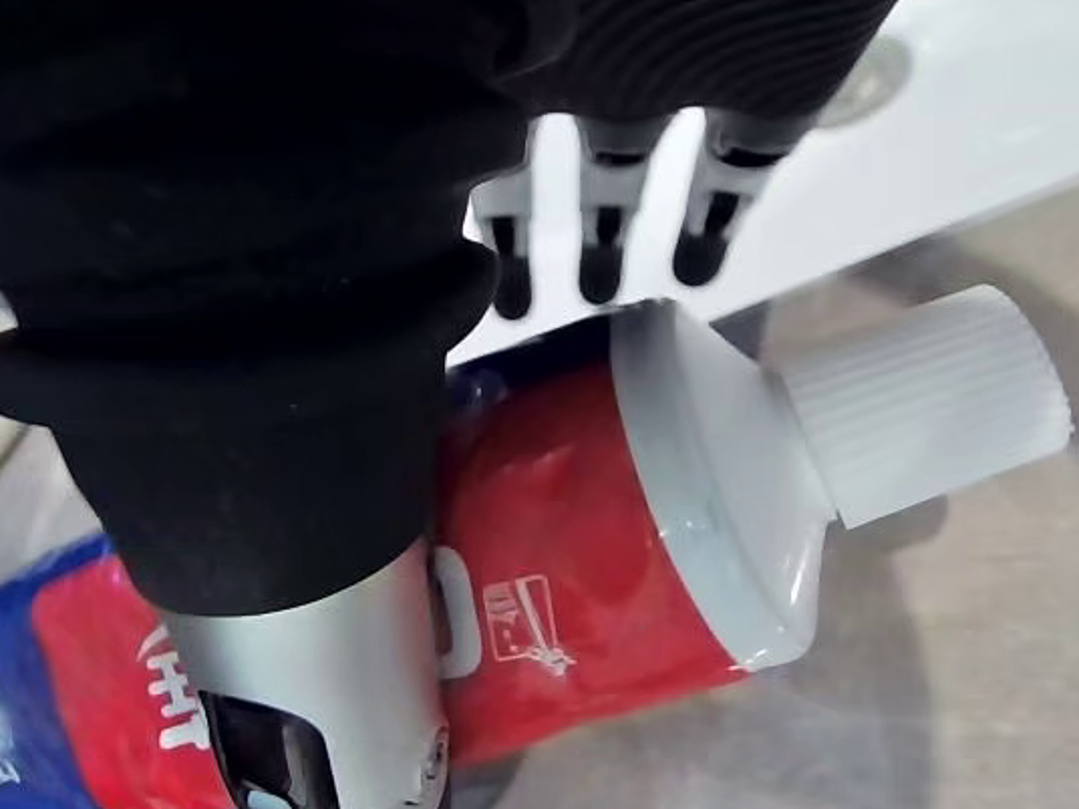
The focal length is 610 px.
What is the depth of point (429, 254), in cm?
6.3
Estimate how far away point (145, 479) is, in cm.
6.8
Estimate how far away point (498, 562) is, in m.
0.10
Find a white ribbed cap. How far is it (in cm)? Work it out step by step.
Location: (922, 401)
Edge pixels: (807, 444), (1049, 356)
Apparent size = √((1049 - 807)² + (444 - 356)²) = 258 px
True size ≈ 4.4 cm
Distance = focal length · true size / apparent size = 610 · 4.4 / 258 = 10.4 cm
